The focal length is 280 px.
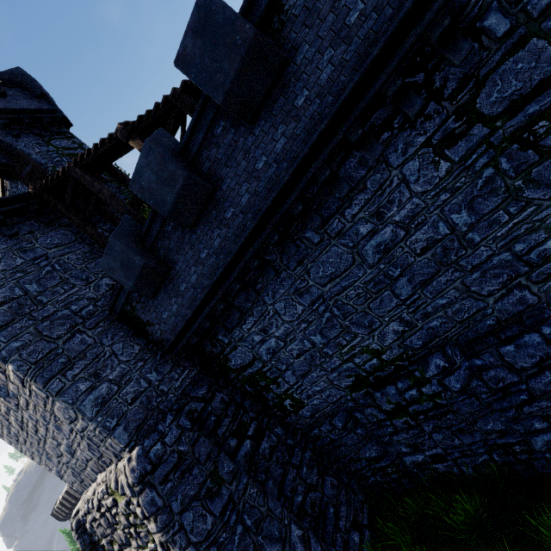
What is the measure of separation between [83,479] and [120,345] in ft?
23.8

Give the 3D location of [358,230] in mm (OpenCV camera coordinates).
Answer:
(2065, -1123, 6848)

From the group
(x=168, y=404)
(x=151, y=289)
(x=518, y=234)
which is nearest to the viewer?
(x=518, y=234)

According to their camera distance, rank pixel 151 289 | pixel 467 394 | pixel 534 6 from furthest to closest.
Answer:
pixel 151 289 > pixel 467 394 > pixel 534 6

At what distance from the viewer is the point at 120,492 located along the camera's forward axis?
8547mm

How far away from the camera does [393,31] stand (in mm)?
4695

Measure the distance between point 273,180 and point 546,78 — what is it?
519 centimetres

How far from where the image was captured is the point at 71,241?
1099cm

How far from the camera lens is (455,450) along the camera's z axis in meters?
8.03

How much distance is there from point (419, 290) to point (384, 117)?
4.17 meters

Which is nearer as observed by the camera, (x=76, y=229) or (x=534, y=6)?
(x=534, y=6)

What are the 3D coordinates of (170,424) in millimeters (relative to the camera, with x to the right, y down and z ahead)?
(-3218, 4531, 8406)

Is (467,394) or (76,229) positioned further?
(76,229)

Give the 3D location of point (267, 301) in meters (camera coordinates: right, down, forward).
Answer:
(-0.25, 0.81, 8.55)

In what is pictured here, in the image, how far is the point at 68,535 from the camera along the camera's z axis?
4356 cm

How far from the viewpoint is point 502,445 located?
7348 millimetres

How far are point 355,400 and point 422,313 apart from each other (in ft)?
13.1

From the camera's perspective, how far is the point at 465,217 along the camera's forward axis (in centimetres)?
609

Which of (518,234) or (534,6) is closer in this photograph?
(534,6)

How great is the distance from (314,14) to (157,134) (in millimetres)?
4244

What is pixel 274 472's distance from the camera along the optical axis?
9.05 meters

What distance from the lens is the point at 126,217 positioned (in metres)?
8.63

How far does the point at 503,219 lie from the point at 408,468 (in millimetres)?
8402
